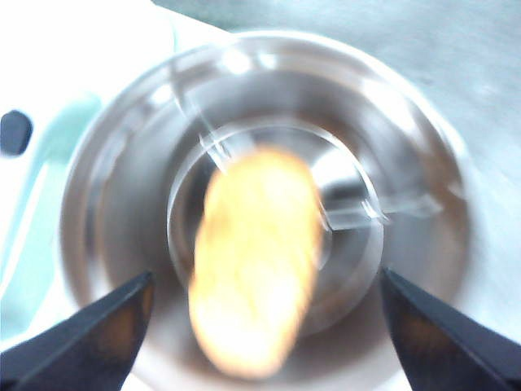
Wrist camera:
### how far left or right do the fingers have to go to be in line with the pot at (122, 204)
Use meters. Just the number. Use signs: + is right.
-0.065

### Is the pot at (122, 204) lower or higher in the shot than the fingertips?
higher

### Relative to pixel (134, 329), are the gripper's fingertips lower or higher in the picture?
higher

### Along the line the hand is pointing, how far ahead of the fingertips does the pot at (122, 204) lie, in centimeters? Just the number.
4.8

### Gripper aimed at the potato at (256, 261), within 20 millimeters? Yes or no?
yes

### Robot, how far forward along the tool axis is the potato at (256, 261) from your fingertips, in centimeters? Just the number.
2.4

